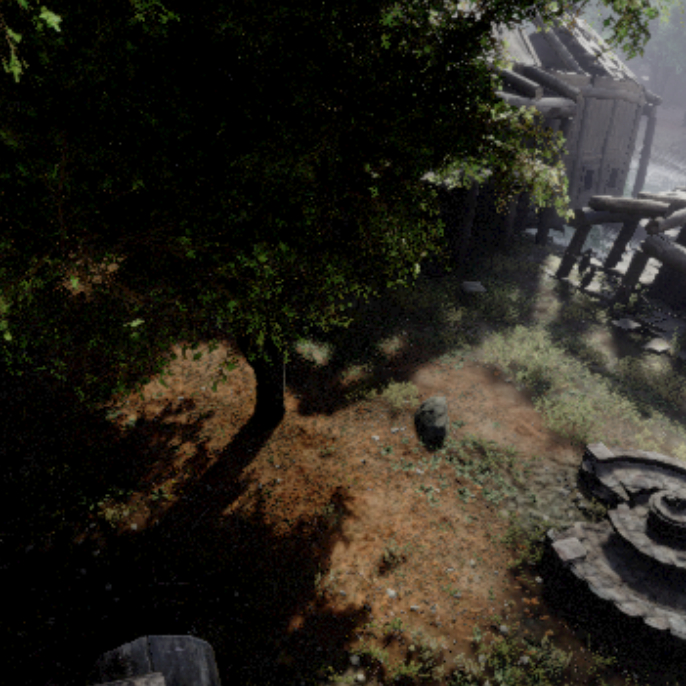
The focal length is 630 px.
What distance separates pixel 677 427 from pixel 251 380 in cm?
923

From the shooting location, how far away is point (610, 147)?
26635 millimetres

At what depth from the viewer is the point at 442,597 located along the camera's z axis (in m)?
8.78

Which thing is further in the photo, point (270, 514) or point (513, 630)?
point (270, 514)

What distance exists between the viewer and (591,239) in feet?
90.8

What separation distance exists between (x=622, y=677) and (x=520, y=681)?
4.64 feet

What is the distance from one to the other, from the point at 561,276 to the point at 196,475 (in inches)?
504

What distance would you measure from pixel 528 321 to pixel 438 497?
7635mm

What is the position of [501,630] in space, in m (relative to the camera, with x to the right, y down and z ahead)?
(2.18, 3.92, 8.37)

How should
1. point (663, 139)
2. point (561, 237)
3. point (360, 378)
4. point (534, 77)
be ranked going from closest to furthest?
point (360, 378) → point (534, 77) → point (561, 237) → point (663, 139)

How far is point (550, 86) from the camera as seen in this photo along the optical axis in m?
20.1

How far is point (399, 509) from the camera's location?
402 inches

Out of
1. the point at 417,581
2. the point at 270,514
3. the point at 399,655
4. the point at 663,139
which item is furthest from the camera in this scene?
the point at 663,139

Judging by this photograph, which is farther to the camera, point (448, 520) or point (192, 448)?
point (192, 448)

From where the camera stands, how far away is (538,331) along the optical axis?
1601 centimetres

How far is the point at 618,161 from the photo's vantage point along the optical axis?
27519mm

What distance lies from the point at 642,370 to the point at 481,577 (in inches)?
308

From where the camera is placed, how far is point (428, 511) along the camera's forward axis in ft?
33.4

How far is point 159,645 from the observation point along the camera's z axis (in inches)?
115

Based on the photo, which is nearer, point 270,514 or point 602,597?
point 602,597

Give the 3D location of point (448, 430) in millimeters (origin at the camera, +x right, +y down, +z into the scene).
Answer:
(2087, 1711, 12010)

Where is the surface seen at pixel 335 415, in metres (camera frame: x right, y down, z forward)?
(-0.09, 1.39, 12.17)

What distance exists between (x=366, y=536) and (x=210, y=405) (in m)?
4.10
